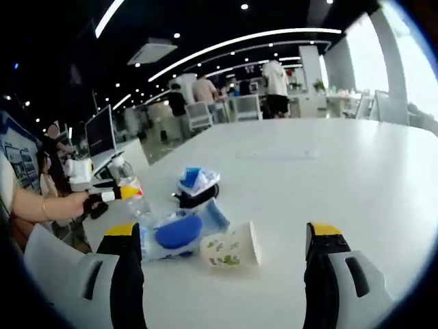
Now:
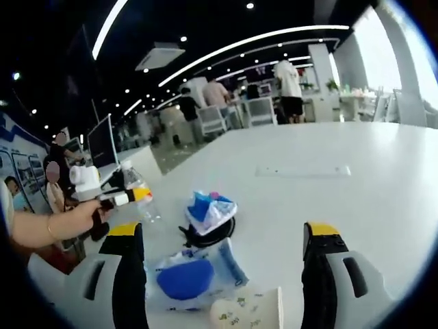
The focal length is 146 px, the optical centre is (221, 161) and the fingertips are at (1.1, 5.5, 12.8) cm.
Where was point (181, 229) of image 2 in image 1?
[174, 196]
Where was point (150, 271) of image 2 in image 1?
[149, 231]
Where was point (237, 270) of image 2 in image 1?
[221, 218]
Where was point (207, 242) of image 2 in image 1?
[197, 203]
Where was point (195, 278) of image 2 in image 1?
[187, 229]
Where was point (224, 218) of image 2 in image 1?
[210, 183]
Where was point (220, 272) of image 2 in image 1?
[206, 222]
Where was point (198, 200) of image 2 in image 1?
[189, 172]
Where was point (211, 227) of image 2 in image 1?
[199, 189]
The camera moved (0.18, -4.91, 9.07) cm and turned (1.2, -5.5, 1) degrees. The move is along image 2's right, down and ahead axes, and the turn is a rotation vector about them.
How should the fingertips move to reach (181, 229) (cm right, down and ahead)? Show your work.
Match in image 1: (174, 196)
Lens distortion: too large to triangulate
Depth by eye ≈ 29.0 cm
Right of the camera ≈ -9.1 cm
Down from the camera ≈ 15.2 cm
Offset = (right, down, depth) - fingertips = (-9.1, 15.2, 29.0) - (1.1, 5.5, 12.8) = (-10.2, 9.7, 16.2) cm
Between the fingers? no
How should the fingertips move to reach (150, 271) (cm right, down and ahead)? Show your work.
Match in image 1: (149, 231)
Lens distortion: too large to triangulate
Depth by eye ≈ 20.2 cm
Right of the camera ≈ -14.2 cm
Down from the camera ≈ 22.0 cm
Offset = (right, down, depth) - fingertips = (-14.2, 22.0, 20.2) - (1.1, 5.5, 12.8) = (-15.3, 16.5, 7.4) cm
Between the fingers? no
